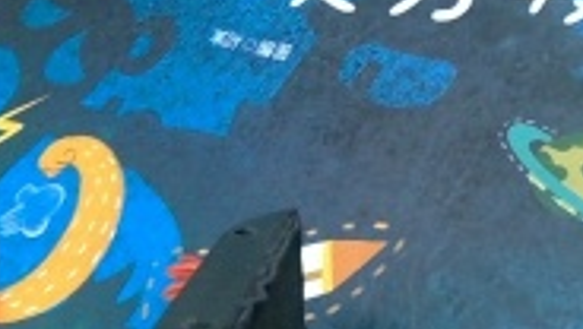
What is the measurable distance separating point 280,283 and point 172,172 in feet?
0.21

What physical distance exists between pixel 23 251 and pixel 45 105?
0.04 m

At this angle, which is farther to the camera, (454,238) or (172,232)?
(172,232)

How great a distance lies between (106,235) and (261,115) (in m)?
0.04

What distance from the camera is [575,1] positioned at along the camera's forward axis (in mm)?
115

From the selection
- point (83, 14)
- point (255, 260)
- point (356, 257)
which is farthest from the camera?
point (83, 14)

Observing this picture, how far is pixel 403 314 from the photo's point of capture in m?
0.10

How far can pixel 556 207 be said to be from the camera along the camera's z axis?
0.346 ft

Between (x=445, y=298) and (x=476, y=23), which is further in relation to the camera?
(x=476, y=23)

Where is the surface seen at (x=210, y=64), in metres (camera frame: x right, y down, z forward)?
(-0.017, -0.021, 0.158)

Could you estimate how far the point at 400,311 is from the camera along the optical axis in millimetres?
95

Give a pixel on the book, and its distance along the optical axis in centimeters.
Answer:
(384, 80), 12.4 centimeters

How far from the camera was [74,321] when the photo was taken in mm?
136

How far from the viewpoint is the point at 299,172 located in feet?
0.39

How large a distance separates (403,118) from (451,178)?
1.7cm

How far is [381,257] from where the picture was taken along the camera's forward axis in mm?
101

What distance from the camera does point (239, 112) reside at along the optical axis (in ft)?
0.45

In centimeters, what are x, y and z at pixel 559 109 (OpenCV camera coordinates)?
(4.3, -0.9, 10.6)
